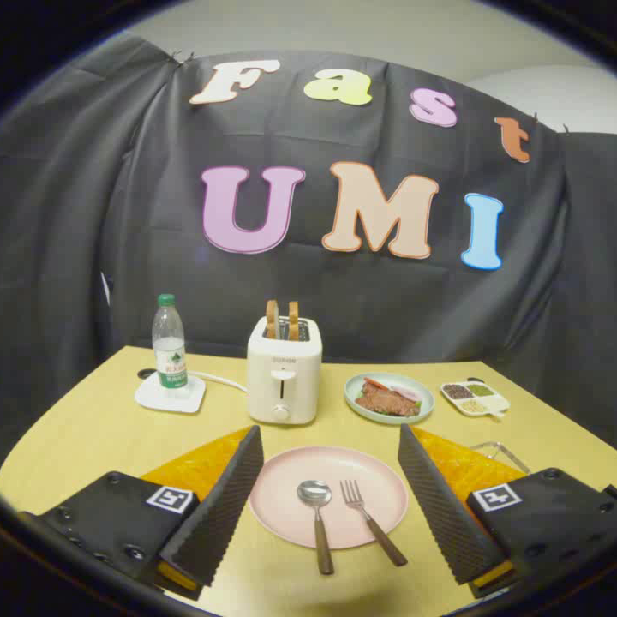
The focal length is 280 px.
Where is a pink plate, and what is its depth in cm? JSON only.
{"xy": [326, 464], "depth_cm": 35.9}
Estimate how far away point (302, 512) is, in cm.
26.5
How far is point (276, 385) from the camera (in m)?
0.424
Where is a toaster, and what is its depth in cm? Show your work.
Pixel: (281, 358)
Edges: (247, 367), (320, 367)
Span in pixels = 320 − 247 = 73 px
True span ≈ 11.5 cm
Distance = focal length × true span ÷ span in pixels = 280 × 11.5 ÷ 73 = 44.1 cm
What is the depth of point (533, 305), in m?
0.961
